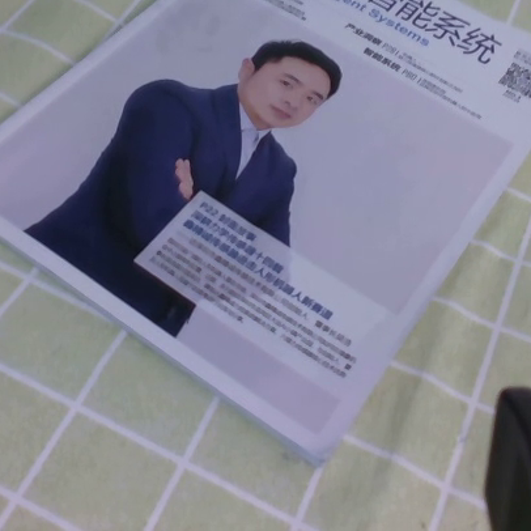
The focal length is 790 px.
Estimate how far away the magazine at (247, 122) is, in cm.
41.4
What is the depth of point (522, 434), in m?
0.102
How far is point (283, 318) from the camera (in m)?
0.348
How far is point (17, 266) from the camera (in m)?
0.348
